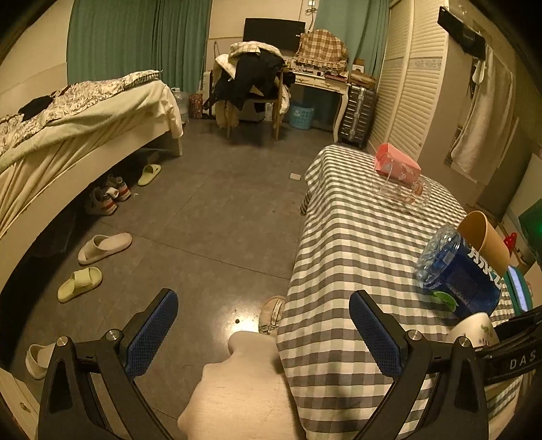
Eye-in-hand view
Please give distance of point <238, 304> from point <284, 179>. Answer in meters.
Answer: It comes to 0.881 m.
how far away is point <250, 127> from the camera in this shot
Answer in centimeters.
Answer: I'd estimate 208.1 cm.
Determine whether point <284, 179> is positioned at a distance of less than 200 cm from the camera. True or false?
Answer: True
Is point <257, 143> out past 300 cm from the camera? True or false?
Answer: False
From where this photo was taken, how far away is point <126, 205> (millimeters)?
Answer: 980 mm or so.
